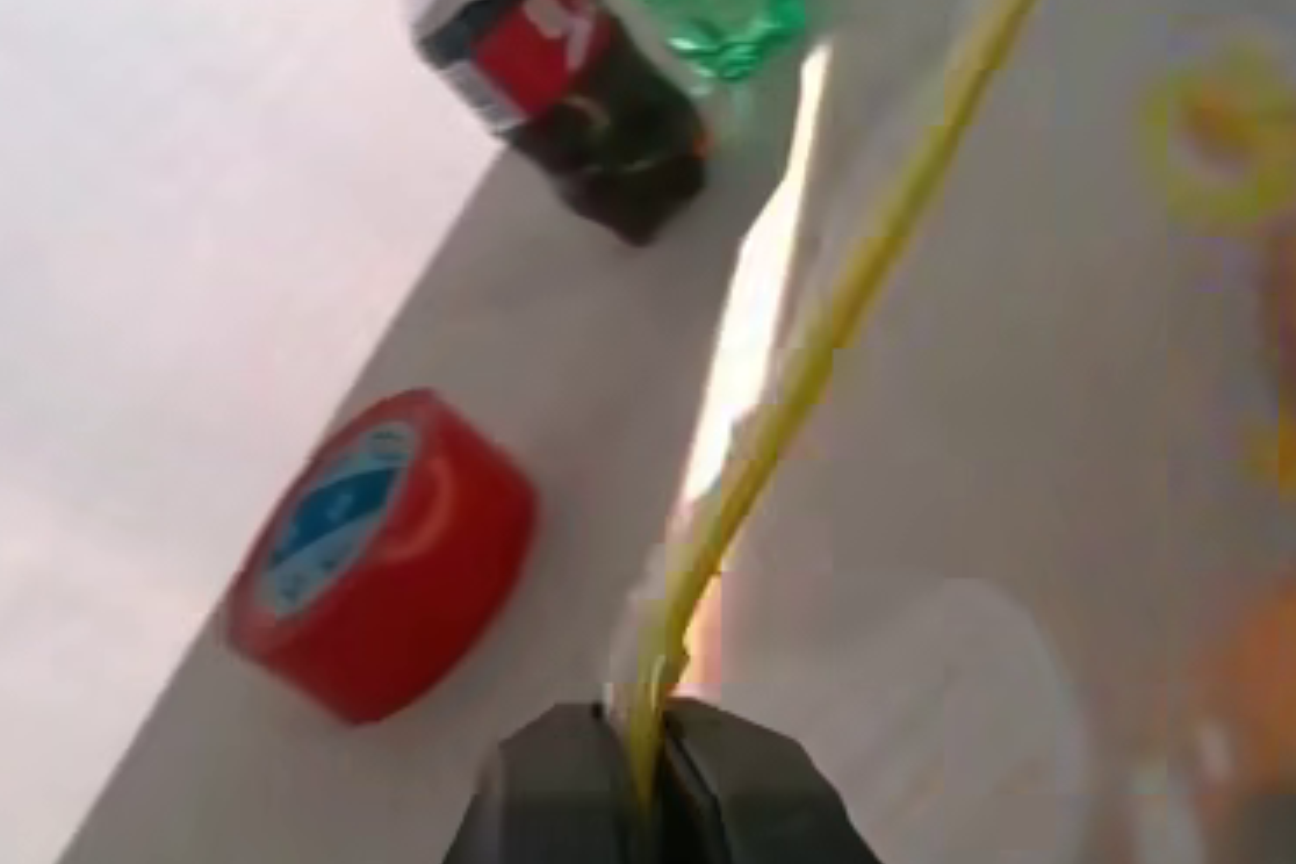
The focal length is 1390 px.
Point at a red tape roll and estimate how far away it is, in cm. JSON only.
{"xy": [378, 573], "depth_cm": 43.6}
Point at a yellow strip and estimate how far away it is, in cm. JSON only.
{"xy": [632, 705], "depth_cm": 9.3}
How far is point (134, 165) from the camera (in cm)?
81.2
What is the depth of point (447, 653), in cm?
44.9
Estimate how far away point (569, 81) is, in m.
0.48
